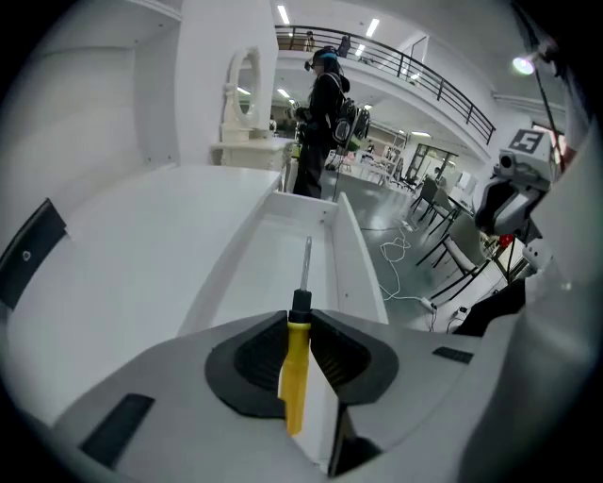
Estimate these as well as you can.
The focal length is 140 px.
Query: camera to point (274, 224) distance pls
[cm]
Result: about 42.2 cm
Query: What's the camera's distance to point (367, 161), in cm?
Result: about 386.0 cm
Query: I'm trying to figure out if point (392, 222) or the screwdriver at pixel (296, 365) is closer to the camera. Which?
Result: the screwdriver at pixel (296, 365)
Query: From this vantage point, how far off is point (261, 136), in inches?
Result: about 48.2 in
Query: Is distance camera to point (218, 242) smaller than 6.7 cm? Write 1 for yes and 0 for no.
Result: 0
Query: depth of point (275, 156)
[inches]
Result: about 34.2 in
